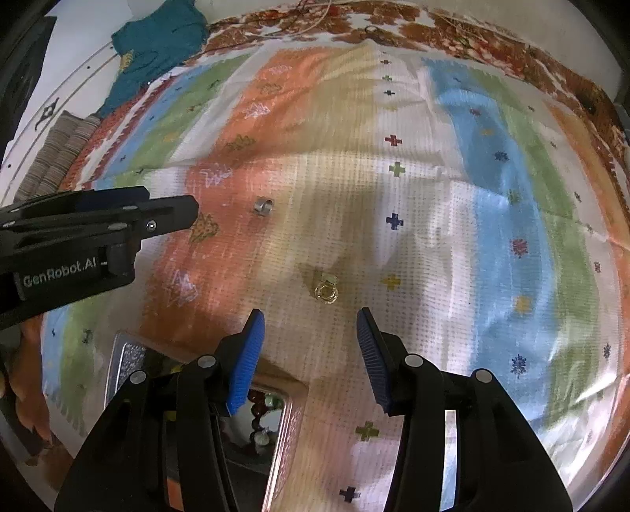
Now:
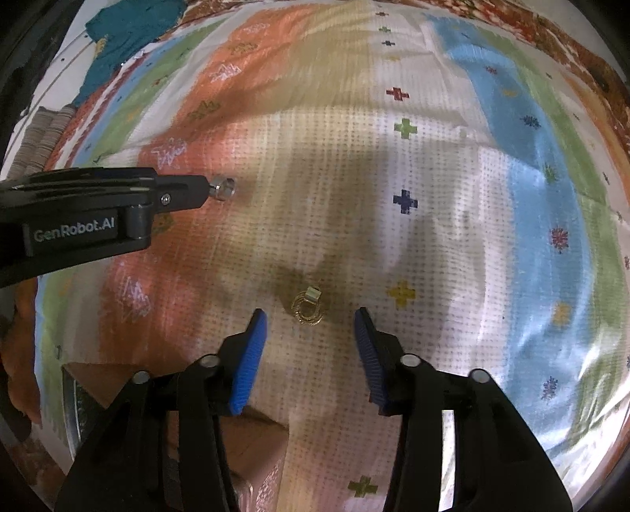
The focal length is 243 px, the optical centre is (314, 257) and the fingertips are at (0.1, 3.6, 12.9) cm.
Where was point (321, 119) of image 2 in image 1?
[337, 161]
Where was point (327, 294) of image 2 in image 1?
[339, 283]
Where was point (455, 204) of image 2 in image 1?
[430, 223]
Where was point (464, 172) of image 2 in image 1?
[438, 200]
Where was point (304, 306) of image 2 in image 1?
[325, 290]
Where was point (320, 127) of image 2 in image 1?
[336, 167]
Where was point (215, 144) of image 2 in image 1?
[256, 173]
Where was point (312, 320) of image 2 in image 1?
[329, 299]
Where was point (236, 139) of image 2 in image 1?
[273, 171]
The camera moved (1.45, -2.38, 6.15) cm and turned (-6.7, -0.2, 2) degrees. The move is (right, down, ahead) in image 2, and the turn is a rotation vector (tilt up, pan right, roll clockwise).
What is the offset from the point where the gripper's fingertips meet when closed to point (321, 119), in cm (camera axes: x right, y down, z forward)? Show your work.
In image 1: (337, 161)
Lens distortion: large, but it mostly cancels out here
Corrected for the turn = (337, 161) rotated by (6.7, 0.2, -2) degrees = (335, 126)
Parallax in x = 335 - 321 = 14 px
Pixels from centre = 335 - 314 = 21 px
Depth = (focal length * move right - pixels from centre * move ahead) / parallax = (243 * 1.45 - 21 * 6.15) / 14 = (352.35 - 129.15) / 14 = 223.2 / 14 = 15.9 cm
Right of the camera ≈ 0.5 cm
Down from the camera ≈ -10.2 cm
From the fingertips = (right, down, depth) - fingertips = (0.5, -10.2, 15.9) - (0.1, 3.6, 12.9) = (0.4, -13.8, 3.0) cm
Between the fingers? no
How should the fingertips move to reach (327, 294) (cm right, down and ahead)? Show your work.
In image 1: (339, 283)
Lens distortion: small
Corrected for the turn = (339, 283) rotated by (6.7, 0.2, -2) degrees = (340, 254)
Parallax in y = 254 - 294 = -40 px
Pixels from centre = 254 - 257 = -3 px
Depth = (focal length * move down - pixels from centre * move ahead) / parallax = (243 * (-2.38) - (-3) * 6.15) / (-40) = (-578.34 - (-18.45)) / (-40) = -559.89 / (-40) = 14.0 cm
Right of the camera = (x - centre x) * depth / focal length = (327 - 314) * 14.0 / 243 = 0.7 cm
Down from the camera = (y - centre y) * depth / focal length = (294 - 257) * 14.0 / 243 = 2.1 cm
From the fingertips = (right, down, depth) - fingertips = (0.7, 2.1, 14.0) - (0.1, 3.6, 12.9) = (0.6, -1.5, 1.1) cm
Between the fingers? maybe
